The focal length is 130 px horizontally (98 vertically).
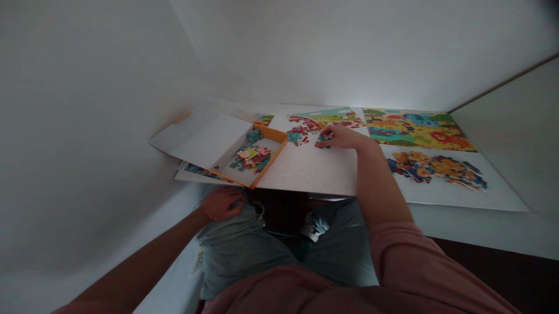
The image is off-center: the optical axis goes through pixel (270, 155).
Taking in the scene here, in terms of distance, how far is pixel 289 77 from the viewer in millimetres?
490

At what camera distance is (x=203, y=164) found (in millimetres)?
330

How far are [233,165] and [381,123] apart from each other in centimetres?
55.0

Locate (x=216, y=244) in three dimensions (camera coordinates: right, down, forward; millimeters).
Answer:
(-144, 312, 358)

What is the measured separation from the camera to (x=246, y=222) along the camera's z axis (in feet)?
1.324

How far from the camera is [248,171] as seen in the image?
0.383 meters

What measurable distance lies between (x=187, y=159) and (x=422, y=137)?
0.722 meters

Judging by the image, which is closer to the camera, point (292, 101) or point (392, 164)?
point (392, 164)

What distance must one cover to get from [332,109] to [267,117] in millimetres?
258

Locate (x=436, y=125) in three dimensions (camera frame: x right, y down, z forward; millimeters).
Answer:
(583, -137, 472)

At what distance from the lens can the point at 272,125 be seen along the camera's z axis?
48.4 centimetres

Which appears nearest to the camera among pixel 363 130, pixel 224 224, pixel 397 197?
pixel 397 197

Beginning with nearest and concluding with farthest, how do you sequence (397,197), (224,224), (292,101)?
(397,197)
(224,224)
(292,101)

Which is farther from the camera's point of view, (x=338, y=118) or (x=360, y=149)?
(x=338, y=118)

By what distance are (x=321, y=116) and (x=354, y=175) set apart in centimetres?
30.0

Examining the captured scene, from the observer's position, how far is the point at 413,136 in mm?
449

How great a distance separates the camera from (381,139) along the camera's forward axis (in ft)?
1.457

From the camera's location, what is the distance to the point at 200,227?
13.74 inches

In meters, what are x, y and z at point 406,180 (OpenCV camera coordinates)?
(0.372, 0.090, 0.368)

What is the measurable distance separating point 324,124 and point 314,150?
146mm

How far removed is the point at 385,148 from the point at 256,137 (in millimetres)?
410

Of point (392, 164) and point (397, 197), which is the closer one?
point (397, 197)

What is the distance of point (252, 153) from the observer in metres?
0.390
